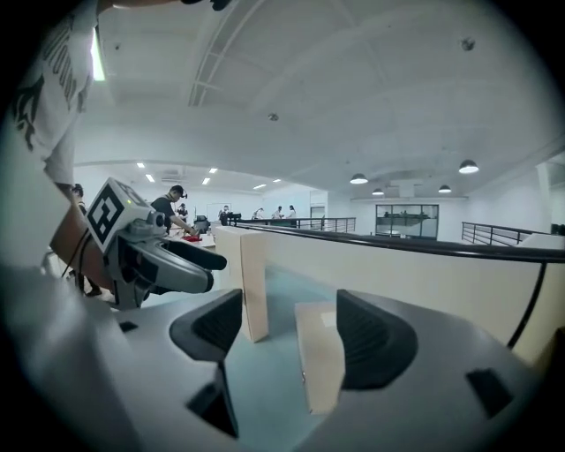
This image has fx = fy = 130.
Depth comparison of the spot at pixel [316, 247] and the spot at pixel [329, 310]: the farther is the spot at pixel [316, 247].
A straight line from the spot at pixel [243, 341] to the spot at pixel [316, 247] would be 52.4 centimeters long.
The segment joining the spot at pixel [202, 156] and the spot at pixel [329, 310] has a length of 314.6 centimeters.
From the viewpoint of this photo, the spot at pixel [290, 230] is 86.9 centimeters away.
